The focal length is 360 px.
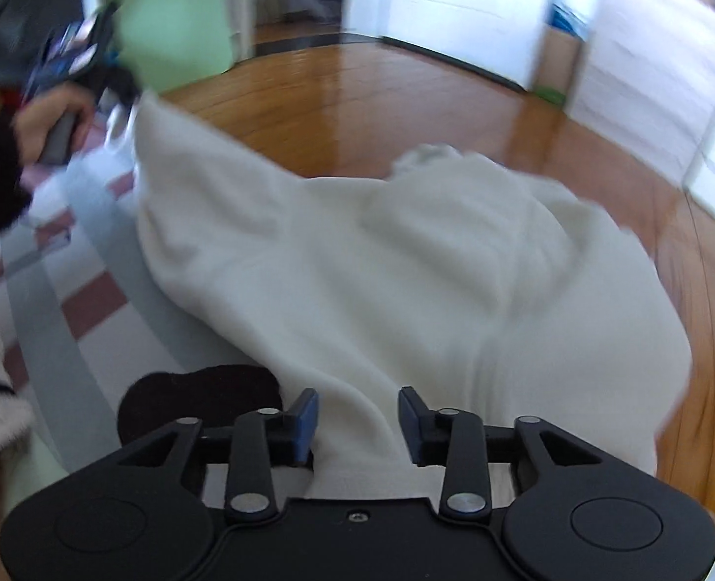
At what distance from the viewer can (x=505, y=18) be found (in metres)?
0.896

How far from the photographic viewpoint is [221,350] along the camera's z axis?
1.015 ft

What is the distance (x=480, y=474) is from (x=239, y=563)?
1.87 inches

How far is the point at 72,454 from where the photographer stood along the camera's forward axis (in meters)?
0.218

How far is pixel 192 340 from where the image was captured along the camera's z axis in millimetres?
312

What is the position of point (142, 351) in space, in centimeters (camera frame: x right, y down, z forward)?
(-19.8, 5.2, 29.6)

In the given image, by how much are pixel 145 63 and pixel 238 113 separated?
0.386 metres

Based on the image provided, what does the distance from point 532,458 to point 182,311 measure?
0.338 metres

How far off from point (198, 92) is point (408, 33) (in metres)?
0.871

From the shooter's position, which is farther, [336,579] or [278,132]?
[278,132]

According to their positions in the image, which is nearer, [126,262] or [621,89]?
[126,262]

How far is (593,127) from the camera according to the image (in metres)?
0.886

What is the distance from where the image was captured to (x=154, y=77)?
76.7 cm

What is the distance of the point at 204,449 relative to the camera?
0.079 metres

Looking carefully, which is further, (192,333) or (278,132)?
(278,132)

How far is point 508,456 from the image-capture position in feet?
0.270

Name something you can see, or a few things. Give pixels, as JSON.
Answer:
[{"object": "polished wooden floor", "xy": [362, 96]}]

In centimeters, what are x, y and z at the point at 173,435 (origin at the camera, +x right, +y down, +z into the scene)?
(-4.5, 3.5, 7.8)
